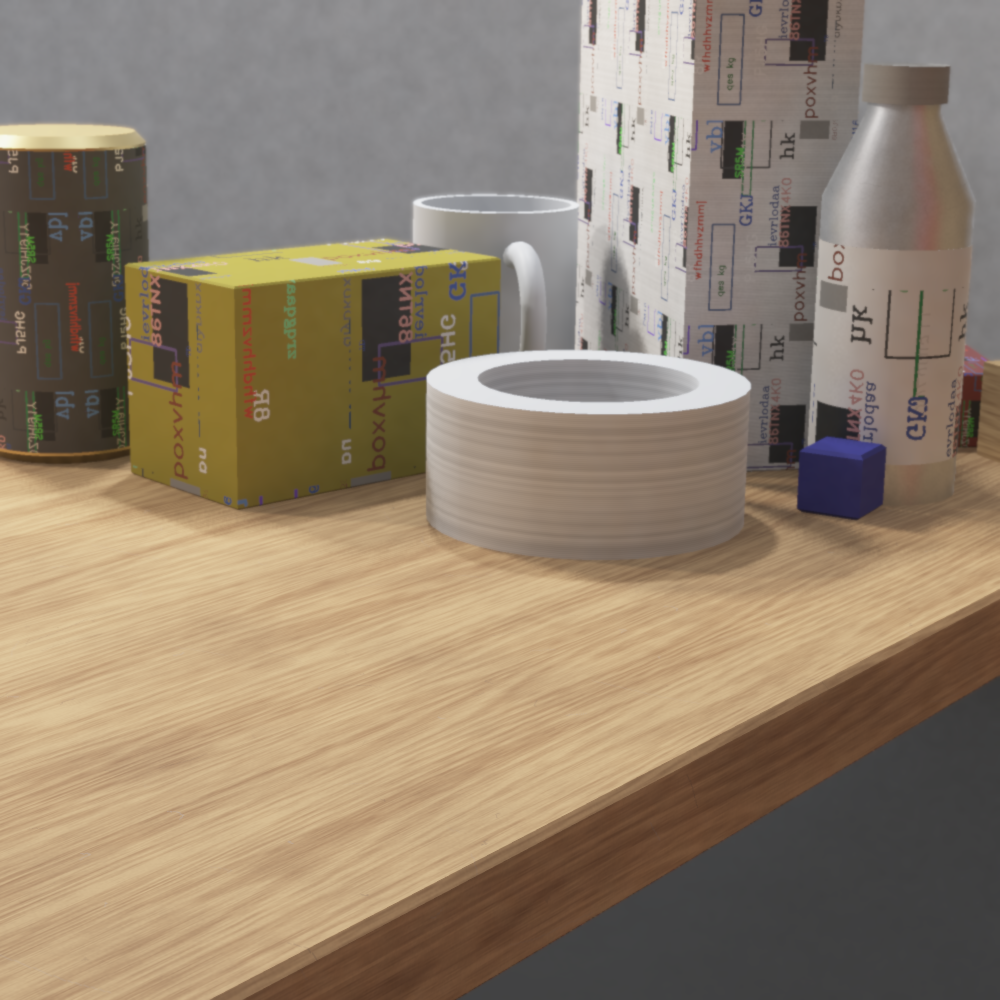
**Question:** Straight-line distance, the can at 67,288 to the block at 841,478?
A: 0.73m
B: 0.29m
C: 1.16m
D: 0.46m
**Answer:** B

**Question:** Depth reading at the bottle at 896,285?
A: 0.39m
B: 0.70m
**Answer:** B

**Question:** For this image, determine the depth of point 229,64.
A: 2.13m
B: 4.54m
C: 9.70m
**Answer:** B

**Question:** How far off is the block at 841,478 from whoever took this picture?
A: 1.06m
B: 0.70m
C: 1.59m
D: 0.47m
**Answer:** B

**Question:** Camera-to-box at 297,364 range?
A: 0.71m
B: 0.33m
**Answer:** A

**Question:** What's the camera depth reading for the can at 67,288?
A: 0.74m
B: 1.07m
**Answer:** A

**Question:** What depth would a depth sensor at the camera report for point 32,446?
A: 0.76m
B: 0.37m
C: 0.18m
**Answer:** A

